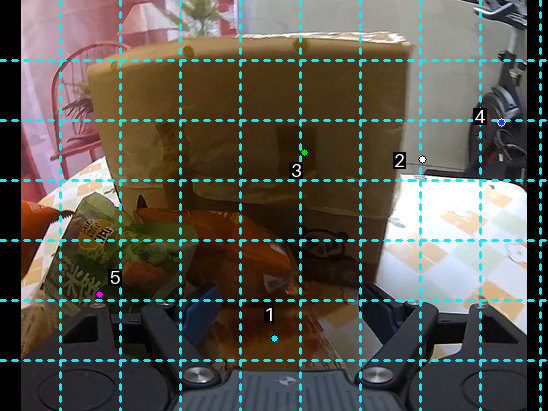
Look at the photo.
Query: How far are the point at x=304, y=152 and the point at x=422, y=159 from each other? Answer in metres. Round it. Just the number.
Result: 1.72
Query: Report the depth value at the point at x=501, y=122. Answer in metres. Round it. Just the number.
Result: 1.00
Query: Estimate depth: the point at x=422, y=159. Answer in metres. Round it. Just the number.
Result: 1.69
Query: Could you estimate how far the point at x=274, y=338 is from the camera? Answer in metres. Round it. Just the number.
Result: 0.20
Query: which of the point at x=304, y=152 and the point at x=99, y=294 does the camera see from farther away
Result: point at x=304, y=152
